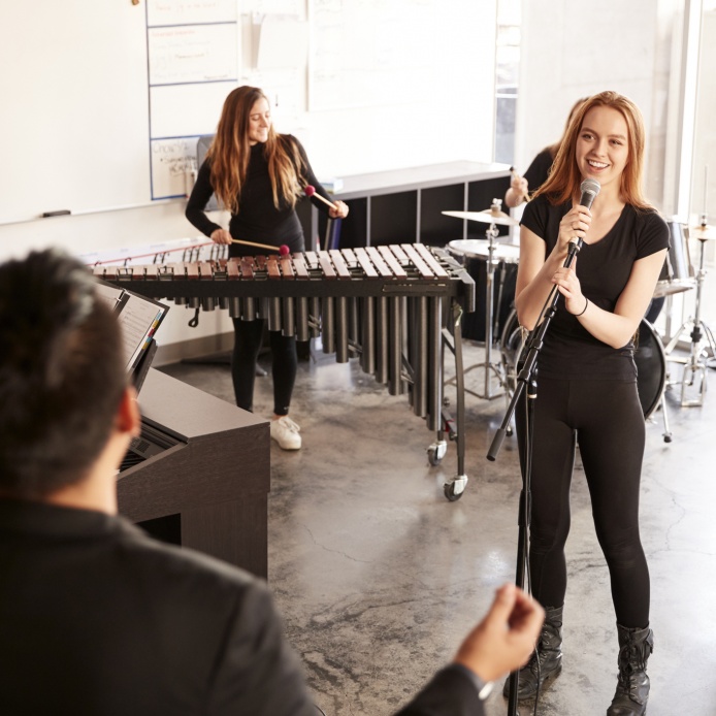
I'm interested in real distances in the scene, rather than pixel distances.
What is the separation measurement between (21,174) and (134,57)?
0.88m

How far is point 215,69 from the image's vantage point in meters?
5.93

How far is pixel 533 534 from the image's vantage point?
117 inches

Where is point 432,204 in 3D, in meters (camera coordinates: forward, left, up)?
(7.07, -0.49, 1.01)

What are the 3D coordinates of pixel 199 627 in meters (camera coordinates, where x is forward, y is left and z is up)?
(1.04, 0.15, -0.26)

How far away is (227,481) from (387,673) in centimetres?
91

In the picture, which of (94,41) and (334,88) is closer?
(94,41)

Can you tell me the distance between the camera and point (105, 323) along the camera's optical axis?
1.05m

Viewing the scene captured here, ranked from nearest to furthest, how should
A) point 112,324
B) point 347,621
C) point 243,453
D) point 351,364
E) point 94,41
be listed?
1. point 112,324
2. point 243,453
3. point 347,621
4. point 94,41
5. point 351,364

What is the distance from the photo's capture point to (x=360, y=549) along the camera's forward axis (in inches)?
160

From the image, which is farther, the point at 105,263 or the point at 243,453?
the point at 105,263

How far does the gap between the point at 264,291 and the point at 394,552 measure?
3.74 feet

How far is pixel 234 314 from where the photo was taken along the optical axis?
4352 millimetres

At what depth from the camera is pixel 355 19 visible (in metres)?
6.58

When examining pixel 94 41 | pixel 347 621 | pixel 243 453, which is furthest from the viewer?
pixel 94 41

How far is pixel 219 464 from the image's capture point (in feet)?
8.84

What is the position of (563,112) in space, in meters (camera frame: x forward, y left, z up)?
(6.68, -1.29, 1.53)

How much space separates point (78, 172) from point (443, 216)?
2554 mm

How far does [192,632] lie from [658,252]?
6.64ft

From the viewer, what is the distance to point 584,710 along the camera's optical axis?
304 cm

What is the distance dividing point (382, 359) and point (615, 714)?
5.82 feet

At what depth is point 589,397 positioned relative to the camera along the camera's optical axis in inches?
109
